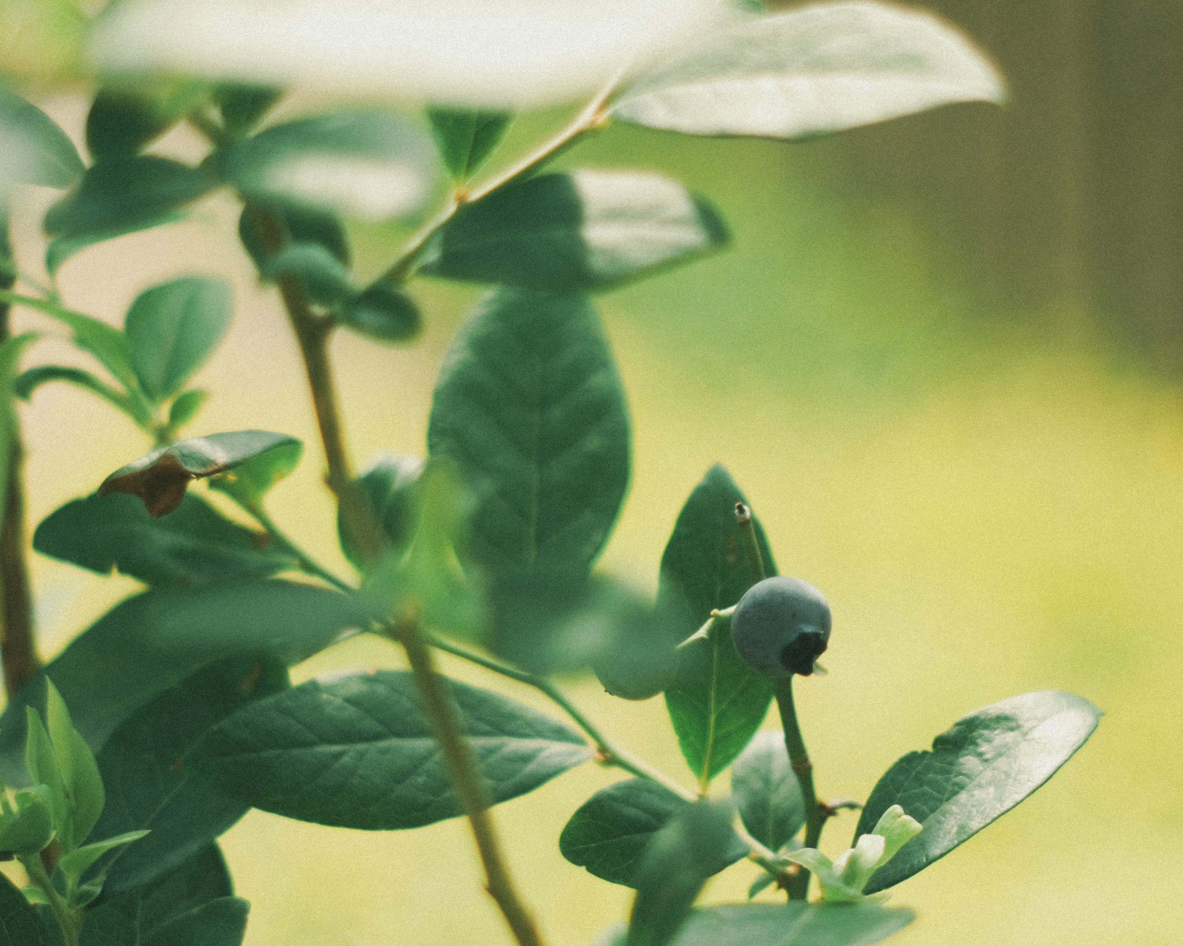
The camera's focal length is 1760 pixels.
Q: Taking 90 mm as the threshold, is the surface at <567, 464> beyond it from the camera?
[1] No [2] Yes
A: [2]
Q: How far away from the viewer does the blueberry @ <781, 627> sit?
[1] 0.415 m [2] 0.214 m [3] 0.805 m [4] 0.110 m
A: [2]
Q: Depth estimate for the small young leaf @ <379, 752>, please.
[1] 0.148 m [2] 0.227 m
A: [2]
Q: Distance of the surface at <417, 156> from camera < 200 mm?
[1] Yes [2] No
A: [1]
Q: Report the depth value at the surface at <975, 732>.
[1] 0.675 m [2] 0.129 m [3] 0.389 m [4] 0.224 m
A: [4]
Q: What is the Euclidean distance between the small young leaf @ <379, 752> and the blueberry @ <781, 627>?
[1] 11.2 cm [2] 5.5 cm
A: [2]
